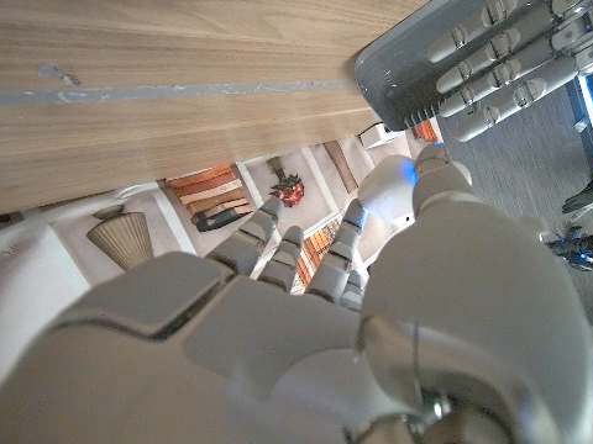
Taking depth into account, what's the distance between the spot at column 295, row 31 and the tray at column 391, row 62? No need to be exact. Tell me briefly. About 19 cm apart.
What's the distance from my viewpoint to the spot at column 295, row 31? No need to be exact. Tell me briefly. Estimated at 28 cm.
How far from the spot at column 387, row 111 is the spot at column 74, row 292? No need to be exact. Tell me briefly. Around 56 cm, point to point.
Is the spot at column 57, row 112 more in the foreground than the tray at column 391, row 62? yep
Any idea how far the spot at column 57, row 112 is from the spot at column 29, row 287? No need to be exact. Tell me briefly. Around 28 cm.
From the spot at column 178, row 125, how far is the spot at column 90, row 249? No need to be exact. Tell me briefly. Best guess: 25 cm.
